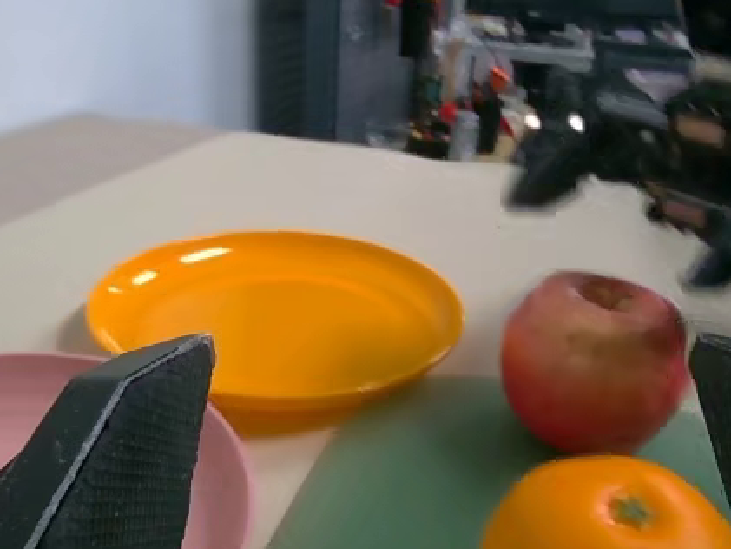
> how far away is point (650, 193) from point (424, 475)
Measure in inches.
6.3 inches.
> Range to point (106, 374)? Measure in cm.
7.9 centimetres.
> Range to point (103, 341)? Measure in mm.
313 millimetres.
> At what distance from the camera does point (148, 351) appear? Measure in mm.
88 millimetres.
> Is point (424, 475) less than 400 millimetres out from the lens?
Yep.
